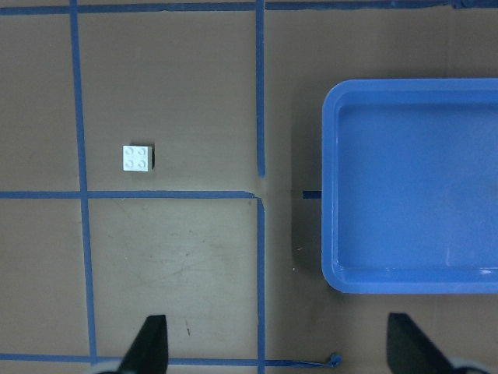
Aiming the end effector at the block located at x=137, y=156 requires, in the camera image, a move up.
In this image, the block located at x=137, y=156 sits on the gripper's left.
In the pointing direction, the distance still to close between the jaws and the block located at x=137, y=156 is 313 millimetres.
